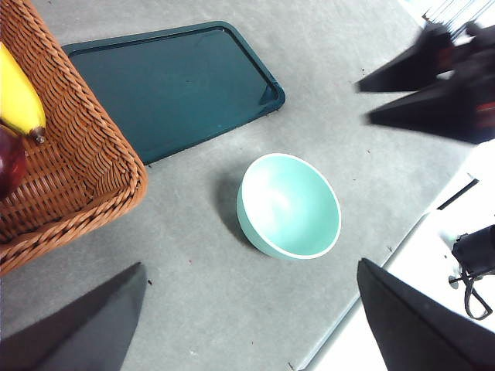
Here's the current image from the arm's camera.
Query: Figure out whether the banana lies left or right of the hand.
Result: Left
Query: tcp to the wicker basket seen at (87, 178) along the approach axis, how far
(in inches)
Result: 8 in
Query: Can you see if the wicker basket is left of the fingertips? (yes/no)
Result: Yes
Query: Using the camera on my hand, how far up or down is the banana from where I point? (in inches)
Result: Up by 1 in
Query: Tool tip moves 10 in along its heading. Still short of the banana afterwards? (yes/no)
Result: No
